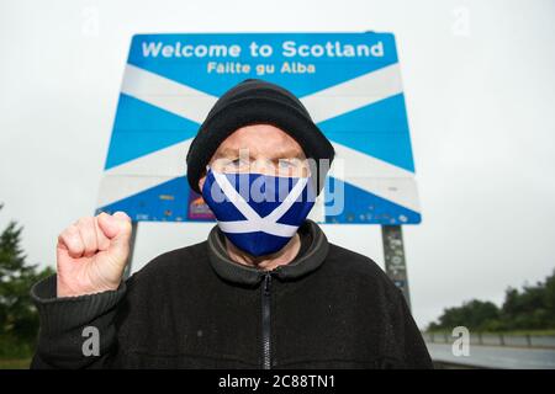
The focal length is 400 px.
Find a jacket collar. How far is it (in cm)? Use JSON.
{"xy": [280, 271], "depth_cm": 55.7}
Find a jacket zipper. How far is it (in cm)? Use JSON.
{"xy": [267, 321], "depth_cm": 52.7}
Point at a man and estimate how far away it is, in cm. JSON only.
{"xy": [231, 271], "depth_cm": 55.0}
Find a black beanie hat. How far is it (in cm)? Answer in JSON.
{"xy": [254, 112], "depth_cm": 58.2}
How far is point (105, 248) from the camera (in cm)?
45.3
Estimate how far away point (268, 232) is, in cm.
54.9
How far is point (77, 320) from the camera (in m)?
0.423
